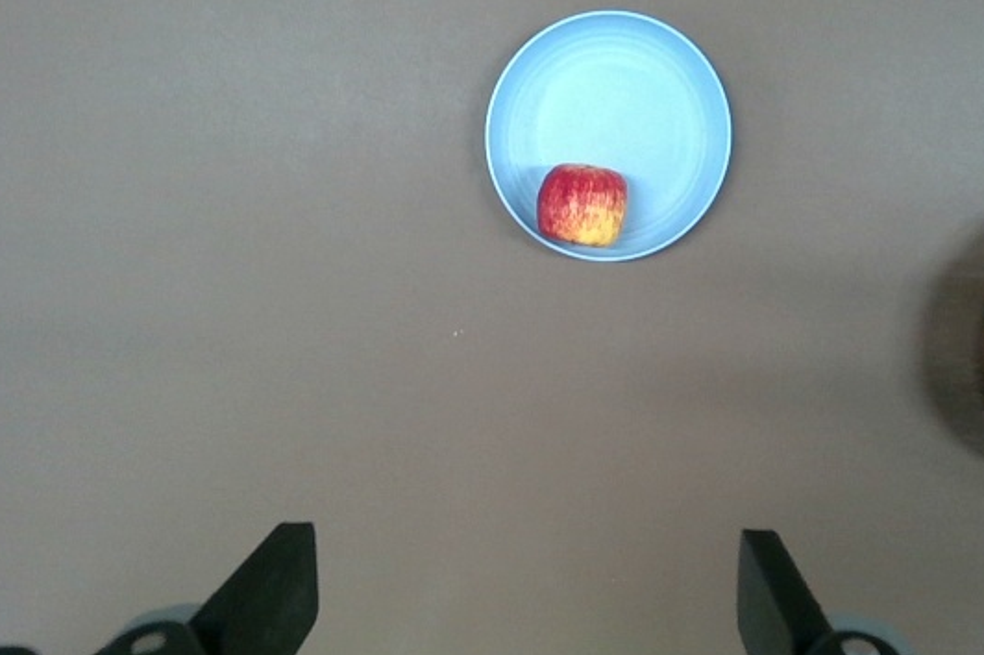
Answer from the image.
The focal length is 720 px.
What's the plate's width (m)? Just the number.
=> 0.20
Looking at this photo, what's the depth of the apple (m)? Just the number.
=> 0.55
Give me the range from the camera to the plate. Use m. Just the number.
=> 0.59
